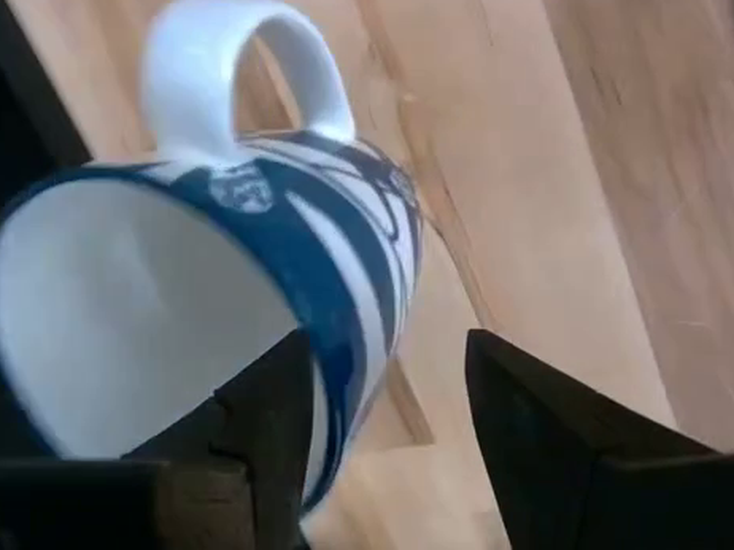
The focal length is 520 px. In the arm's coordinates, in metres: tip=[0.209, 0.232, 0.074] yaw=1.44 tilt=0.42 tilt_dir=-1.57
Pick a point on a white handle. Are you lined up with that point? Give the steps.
White handle: pixel (205, 26)
Spot straight below the gripper: (390, 354)
Error right in the picture ≈ -0.031 m
Error up in the picture ≈ 0.064 m
Picture right, in the arm's axes = (cos(yaw), sin(yaw)) = (cos(1.44), sin(1.44)) = (0.130, 0.991)
Picture up, in the arm's axes = (-sin(yaw), cos(yaw)) = (-0.991, 0.130)
Move = error right × picture right + error up × picture up = -0.031 × (0.130, 0.991) + 0.064 × (-0.991, 0.130) = (-0.067, -0.022) m
Target = tip + move = (0.209, 0.232) + (-0.067, -0.022) = (0.142, 0.210) m
Length of the move = √((-0.067)² + (-0.022)²) = 0.071 m
Lined up (within 0.02 m)? 0.071 ≥ 0.02, so no
